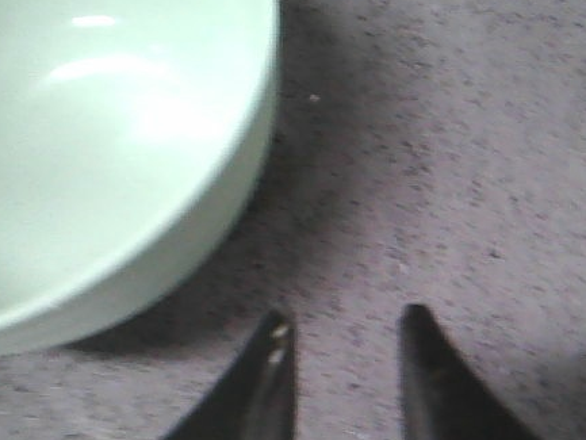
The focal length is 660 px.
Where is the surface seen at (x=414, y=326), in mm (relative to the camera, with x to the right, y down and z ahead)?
(19, 16, 103)

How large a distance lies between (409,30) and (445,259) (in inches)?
4.74

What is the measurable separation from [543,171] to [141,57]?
0.189 m

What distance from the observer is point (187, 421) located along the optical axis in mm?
84

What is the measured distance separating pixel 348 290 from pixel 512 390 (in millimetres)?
70

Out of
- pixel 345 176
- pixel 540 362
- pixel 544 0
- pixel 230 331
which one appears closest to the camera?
pixel 540 362

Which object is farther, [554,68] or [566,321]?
[554,68]

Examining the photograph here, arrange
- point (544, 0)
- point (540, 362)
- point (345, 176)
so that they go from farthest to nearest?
point (544, 0) > point (345, 176) > point (540, 362)

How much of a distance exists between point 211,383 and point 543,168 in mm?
159

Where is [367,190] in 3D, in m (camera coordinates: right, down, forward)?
(0.032, -0.013, 0.281)

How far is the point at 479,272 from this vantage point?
257 mm

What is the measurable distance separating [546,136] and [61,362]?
21.9cm

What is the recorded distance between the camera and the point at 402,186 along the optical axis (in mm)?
279

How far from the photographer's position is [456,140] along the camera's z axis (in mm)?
284

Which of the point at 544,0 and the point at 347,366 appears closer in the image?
the point at 347,366

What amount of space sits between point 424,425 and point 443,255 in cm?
17.8

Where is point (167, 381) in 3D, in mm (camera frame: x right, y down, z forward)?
(-47, 61, 262)

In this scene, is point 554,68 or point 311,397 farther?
point 554,68

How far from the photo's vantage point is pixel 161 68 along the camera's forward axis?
1.014 feet

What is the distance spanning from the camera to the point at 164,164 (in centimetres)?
29.2

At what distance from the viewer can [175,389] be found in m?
0.260

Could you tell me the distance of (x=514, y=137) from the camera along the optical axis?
28.0 cm

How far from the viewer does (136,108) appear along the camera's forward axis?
0.308 m
